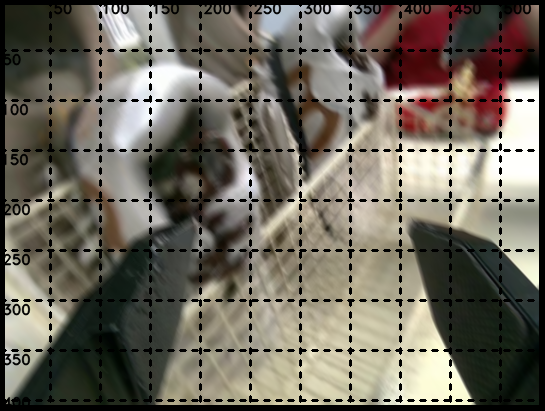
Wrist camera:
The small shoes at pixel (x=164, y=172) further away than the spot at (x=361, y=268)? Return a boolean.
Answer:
false
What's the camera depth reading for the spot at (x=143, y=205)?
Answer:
11.3 centimetres
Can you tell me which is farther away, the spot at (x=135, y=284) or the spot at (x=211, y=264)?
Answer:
the spot at (x=211, y=264)
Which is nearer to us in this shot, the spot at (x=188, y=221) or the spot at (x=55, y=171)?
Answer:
the spot at (x=188, y=221)
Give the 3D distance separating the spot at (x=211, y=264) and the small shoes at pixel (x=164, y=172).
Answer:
3.9 centimetres
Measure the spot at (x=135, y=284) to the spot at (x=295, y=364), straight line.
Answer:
21.2 centimetres
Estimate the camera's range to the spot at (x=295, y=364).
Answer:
24.3 centimetres
